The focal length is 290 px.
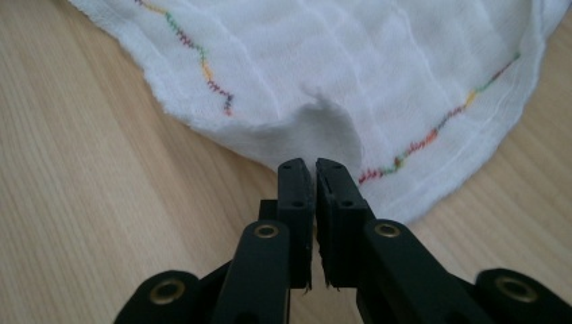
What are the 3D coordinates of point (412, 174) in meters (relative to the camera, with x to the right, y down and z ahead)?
(0.056, 0.006, 0.129)

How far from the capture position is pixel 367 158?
13.0 centimetres

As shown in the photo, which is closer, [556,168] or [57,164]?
[57,164]

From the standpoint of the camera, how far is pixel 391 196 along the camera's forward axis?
122 mm

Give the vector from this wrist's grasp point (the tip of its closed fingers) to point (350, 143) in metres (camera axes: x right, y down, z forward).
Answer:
(0.017, -0.014, 0.005)

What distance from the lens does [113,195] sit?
126 millimetres

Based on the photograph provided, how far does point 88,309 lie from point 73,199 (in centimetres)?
4.5

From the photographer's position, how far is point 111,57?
0.15 metres

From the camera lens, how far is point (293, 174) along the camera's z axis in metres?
0.09

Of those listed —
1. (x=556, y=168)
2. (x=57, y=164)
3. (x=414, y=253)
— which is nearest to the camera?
(x=414, y=253)

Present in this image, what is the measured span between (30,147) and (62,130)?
0.048ft

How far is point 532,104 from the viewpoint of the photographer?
164mm

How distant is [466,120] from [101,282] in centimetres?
18.4

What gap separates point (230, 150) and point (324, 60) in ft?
0.24

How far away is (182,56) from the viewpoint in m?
0.16

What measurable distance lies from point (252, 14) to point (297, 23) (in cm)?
2.6

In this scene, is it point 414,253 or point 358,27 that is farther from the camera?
point 358,27

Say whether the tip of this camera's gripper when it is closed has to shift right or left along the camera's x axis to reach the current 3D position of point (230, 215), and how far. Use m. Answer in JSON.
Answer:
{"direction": "left", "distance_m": 0.033}

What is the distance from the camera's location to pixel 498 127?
0.15 meters

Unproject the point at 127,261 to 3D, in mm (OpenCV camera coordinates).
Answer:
(-63, 40, 116)

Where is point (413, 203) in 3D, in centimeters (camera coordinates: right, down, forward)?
(5.4, 1.8, 12.4)

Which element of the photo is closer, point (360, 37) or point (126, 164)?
point (126, 164)

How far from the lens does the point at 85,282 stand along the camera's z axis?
0.11 metres

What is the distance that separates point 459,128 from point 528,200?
4.7 centimetres

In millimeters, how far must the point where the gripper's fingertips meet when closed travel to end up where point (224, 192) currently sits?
41

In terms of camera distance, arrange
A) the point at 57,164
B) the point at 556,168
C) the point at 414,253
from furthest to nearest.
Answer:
1. the point at 556,168
2. the point at 57,164
3. the point at 414,253

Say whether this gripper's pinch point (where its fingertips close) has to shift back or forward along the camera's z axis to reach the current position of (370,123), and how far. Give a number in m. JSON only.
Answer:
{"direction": "forward", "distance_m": 0.028}
